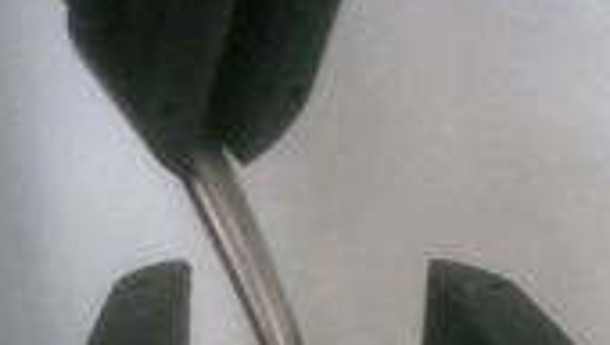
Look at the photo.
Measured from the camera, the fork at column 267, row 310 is 10 centimeters away.
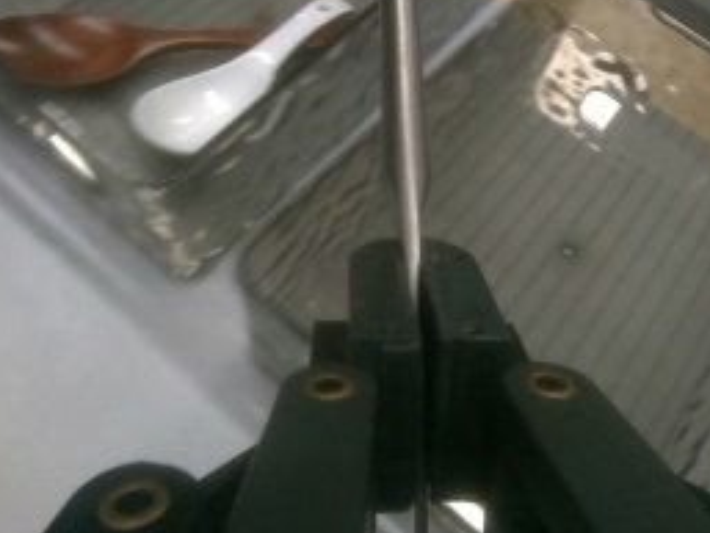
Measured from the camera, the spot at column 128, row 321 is 23 centimeters away.
